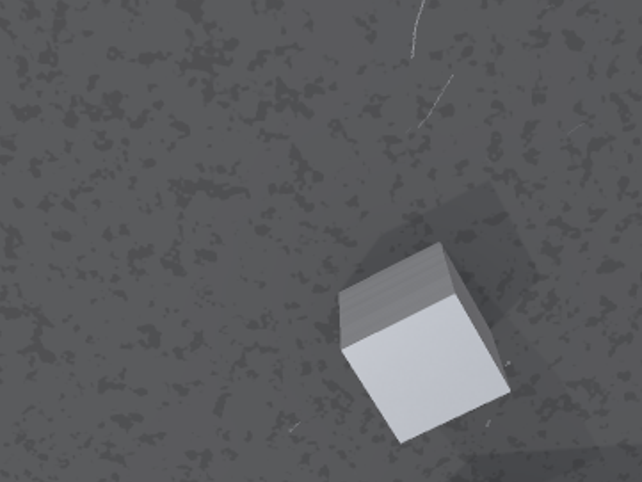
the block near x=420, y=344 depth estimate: 19cm.
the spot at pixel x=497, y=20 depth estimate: 19cm.
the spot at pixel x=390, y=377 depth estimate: 19cm.
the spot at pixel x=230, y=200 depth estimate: 21cm.
